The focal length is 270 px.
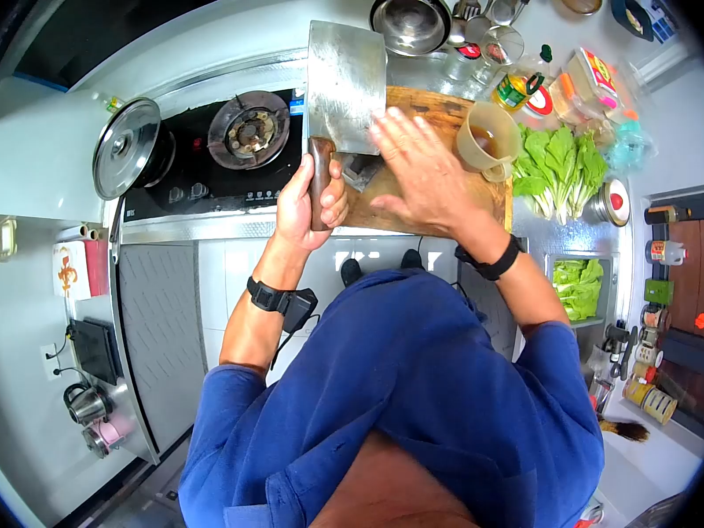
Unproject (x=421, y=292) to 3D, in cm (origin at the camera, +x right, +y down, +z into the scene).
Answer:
(10.7, 4.4, 40.3)

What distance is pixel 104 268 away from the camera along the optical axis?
730 millimetres

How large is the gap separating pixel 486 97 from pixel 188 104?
98.7 cm

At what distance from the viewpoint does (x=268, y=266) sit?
355mm

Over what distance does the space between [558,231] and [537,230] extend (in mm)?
85

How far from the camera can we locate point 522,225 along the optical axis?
26.57 inches

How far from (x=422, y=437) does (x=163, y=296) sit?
1.420 m

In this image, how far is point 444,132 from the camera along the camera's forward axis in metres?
0.615

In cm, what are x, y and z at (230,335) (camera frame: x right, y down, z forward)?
(-18.0, 10.8, 36.7)

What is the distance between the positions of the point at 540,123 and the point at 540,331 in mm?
748

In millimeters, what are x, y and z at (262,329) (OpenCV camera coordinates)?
(-129, 97, 372)

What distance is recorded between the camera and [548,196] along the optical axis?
0.629 metres

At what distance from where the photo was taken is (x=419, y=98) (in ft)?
2.040

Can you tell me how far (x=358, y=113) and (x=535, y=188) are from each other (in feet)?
1.961

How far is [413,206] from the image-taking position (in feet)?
1.121

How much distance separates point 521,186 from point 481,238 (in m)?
0.465

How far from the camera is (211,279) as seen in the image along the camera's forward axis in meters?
1.568

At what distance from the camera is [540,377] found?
8.35 inches

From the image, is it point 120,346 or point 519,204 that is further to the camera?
point 120,346
